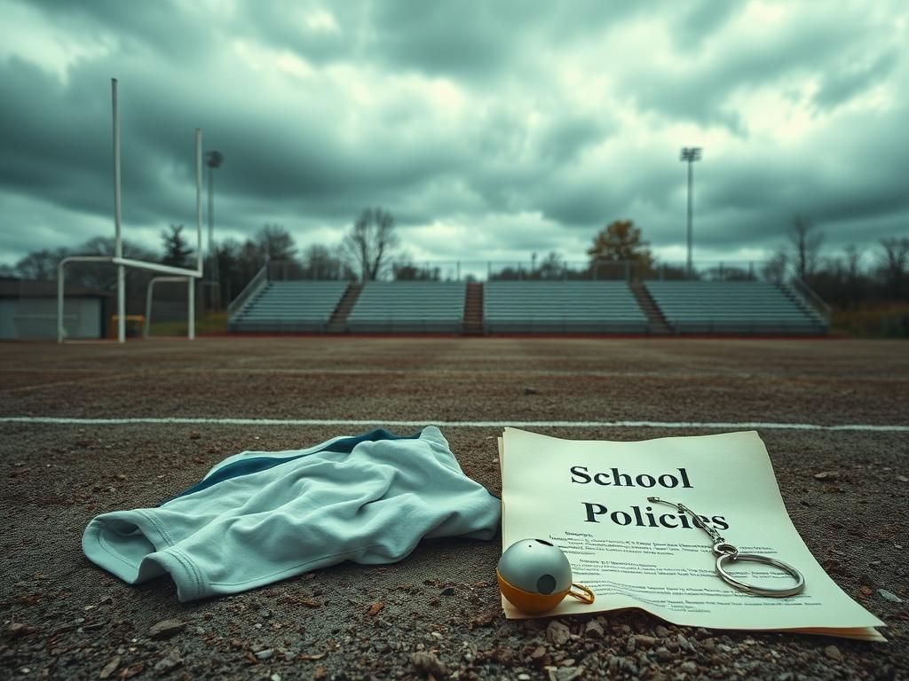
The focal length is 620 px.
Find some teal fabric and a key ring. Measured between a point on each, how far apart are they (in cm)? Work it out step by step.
Teal fabric: pixel (296, 513), depth ≈ 44.6 cm
Key ring: pixel (736, 557), depth ≈ 42.3 cm
Difference in the image plane ≈ 30.9 cm
Depth difference = 44.6 - 42.3 = 2.3 cm
Distance = √(difference in the image plane² + depth difference²) = √(30.9² + 2.3²) = 31.0 cm
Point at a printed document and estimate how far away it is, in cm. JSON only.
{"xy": [668, 536], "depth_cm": 44.0}
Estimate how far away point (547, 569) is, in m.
0.393
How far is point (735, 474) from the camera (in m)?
0.480
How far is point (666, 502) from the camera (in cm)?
46.3
